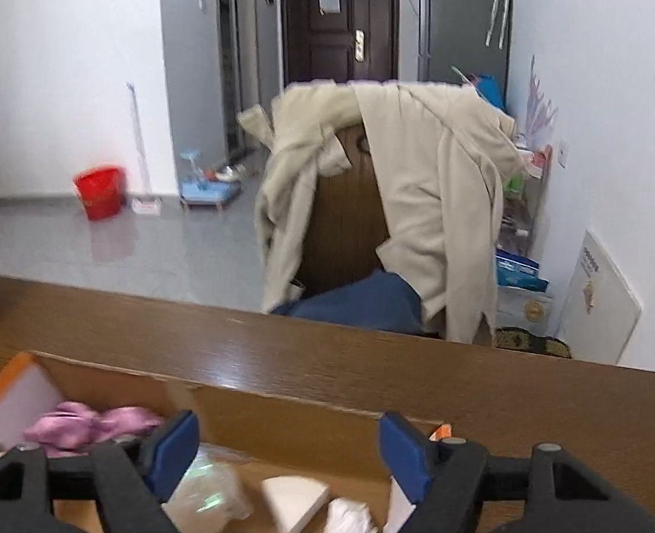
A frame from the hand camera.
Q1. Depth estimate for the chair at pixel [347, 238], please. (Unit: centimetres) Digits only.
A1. 93.3

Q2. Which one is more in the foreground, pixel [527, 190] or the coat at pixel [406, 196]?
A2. coat at pixel [406, 196]

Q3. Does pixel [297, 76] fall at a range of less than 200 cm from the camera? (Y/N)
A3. N

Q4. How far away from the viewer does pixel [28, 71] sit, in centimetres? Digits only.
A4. 235.0

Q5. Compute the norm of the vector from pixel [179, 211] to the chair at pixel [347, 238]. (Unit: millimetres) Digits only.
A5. 2029

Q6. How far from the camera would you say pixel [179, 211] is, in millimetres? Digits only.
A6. 2684

